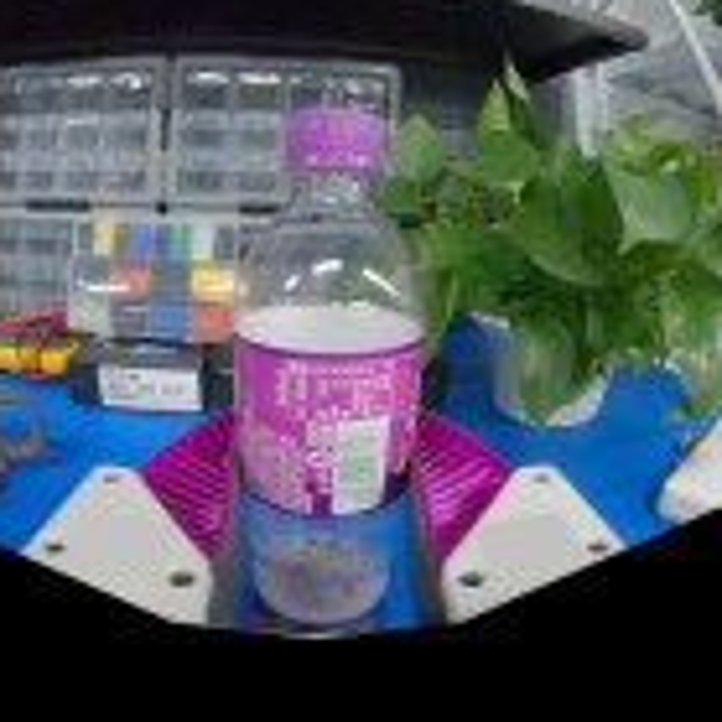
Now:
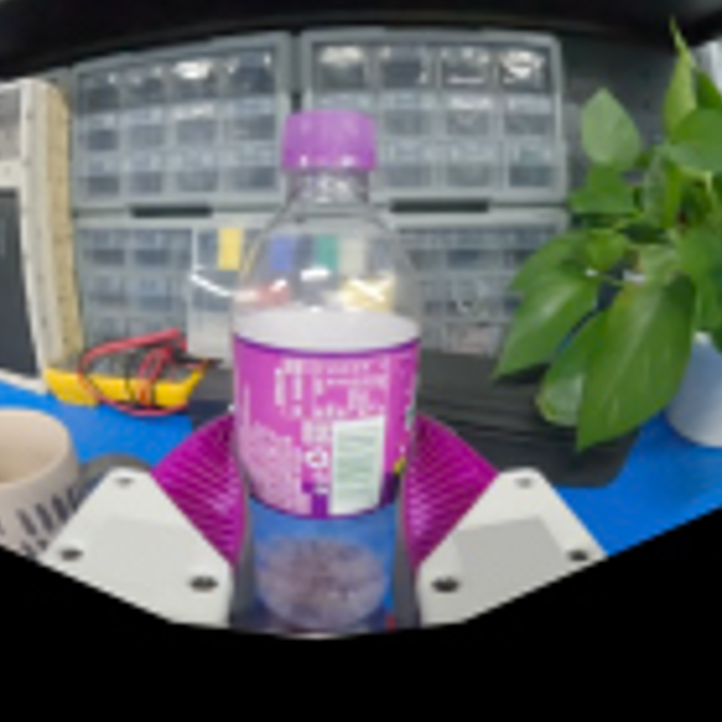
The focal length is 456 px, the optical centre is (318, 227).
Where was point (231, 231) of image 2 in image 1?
[105, 224]
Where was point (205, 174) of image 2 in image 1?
[88, 174]
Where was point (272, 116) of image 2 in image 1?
[146, 128]
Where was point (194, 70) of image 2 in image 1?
[86, 83]
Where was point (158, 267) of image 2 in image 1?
[46, 254]
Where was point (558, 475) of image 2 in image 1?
hidden
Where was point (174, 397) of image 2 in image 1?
[55, 364]
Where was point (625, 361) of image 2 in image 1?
hidden
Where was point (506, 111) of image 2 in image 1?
hidden
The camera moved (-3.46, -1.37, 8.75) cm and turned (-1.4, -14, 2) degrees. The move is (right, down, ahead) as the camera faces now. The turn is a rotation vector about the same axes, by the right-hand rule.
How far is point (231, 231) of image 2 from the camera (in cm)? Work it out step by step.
Same point in image 1: (105, 224)
Lens distortion: too large to triangulate
Depth ≈ 42.6 cm
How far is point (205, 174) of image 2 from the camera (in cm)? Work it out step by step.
Same point in image 1: (88, 174)
Lens distortion: too large to triangulate
Depth ≈ 46.5 cm
